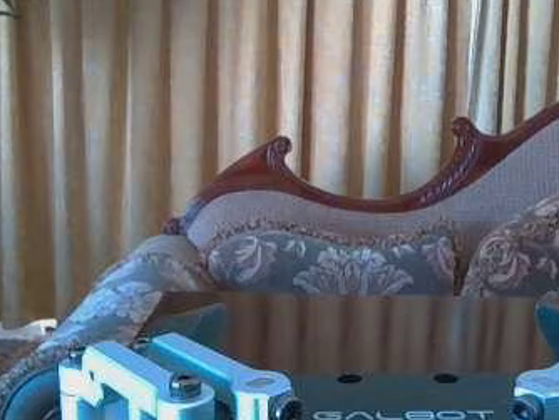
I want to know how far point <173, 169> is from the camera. 2.61 metres
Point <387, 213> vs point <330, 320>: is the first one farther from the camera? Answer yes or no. Yes
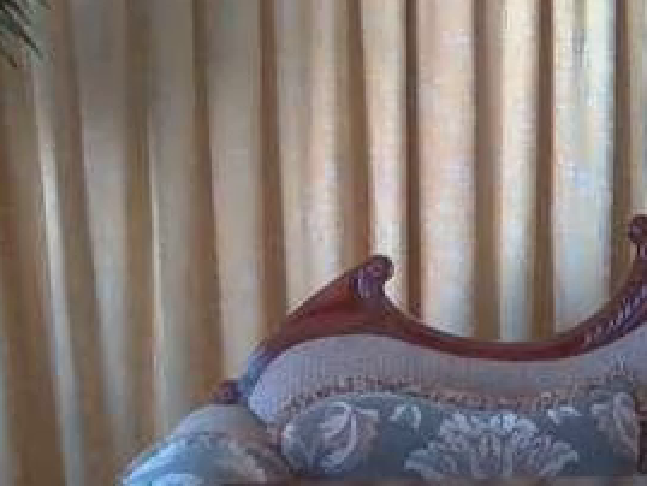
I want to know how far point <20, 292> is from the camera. 2.60 metres
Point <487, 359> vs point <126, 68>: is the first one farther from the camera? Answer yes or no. No
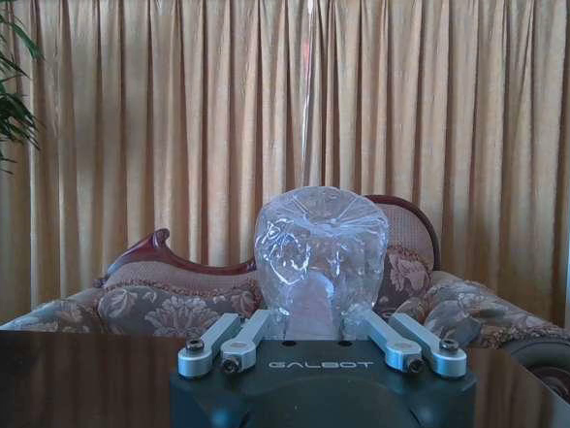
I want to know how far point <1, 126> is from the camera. 1.98 metres
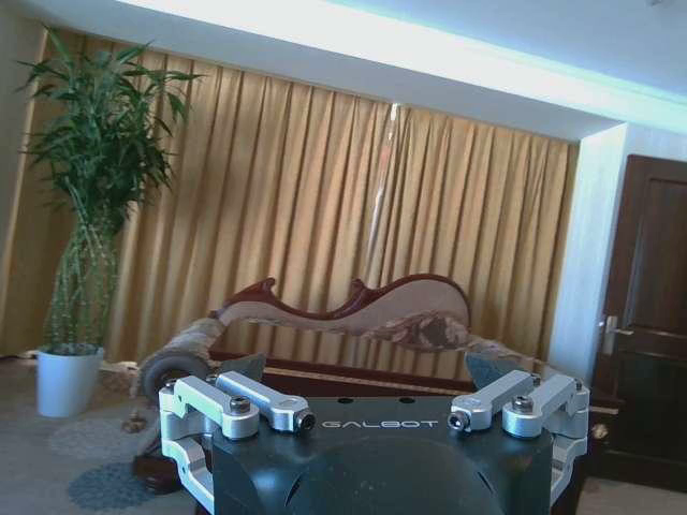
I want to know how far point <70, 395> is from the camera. 2.30 metres
